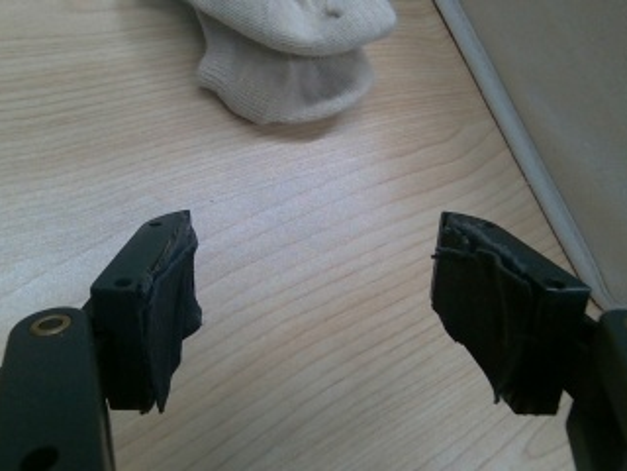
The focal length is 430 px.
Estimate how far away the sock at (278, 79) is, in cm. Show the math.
Real size ≈ 6.1 cm
Endpoints: (201, 61), (357, 98)
Size in pixels = √((357 − 201)² + (98 − 61)²) = 160 px
Distance = focal length × real size / size in pixels = 430 × 6.1 / 160 = 16.4 cm
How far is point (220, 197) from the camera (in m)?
0.155
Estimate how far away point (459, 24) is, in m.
0.212
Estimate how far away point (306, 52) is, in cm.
14.2
